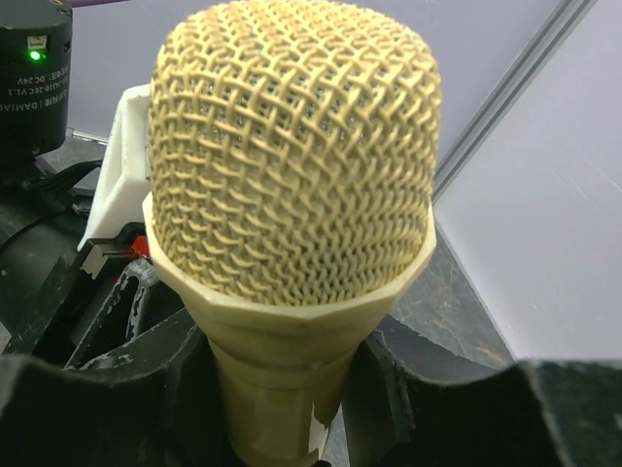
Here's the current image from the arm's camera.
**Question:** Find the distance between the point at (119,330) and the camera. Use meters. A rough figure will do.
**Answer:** 0.12 meters

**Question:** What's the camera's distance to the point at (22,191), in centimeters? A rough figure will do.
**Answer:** 15 centimeters

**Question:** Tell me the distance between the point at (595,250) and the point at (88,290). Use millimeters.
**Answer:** 615 millimeters

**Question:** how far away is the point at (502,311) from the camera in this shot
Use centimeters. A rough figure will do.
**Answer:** 64 centimeters

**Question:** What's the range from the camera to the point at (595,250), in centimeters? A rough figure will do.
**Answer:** 56 centimeters

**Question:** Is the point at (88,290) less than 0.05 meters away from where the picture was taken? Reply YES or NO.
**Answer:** NO

